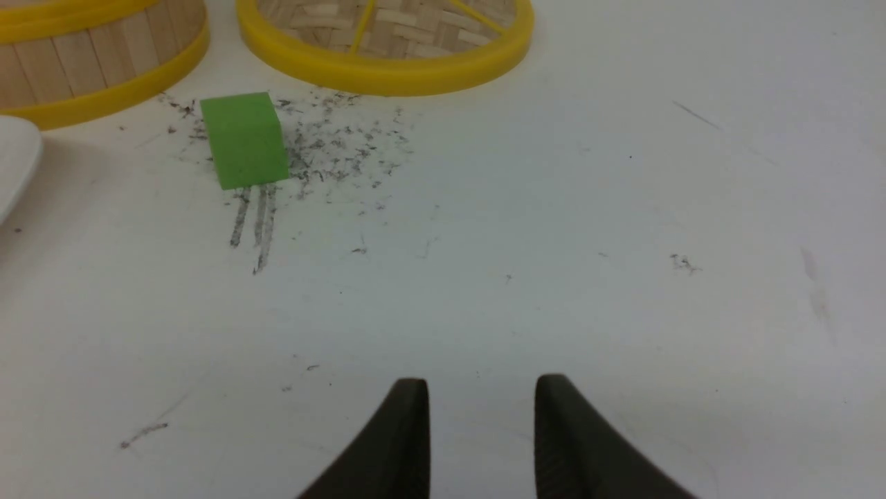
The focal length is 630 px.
- the cube grip opening: 36 millimetres
- the cube distance to camera: 316 millimetres
